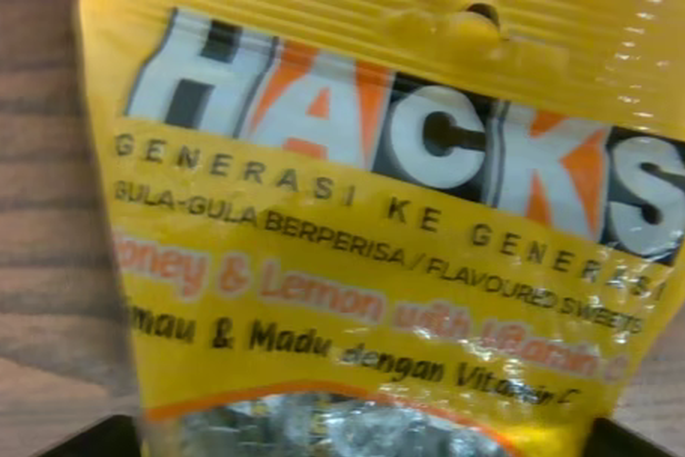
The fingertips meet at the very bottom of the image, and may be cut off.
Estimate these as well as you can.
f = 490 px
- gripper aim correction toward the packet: right 1 cm, then up 5 cm
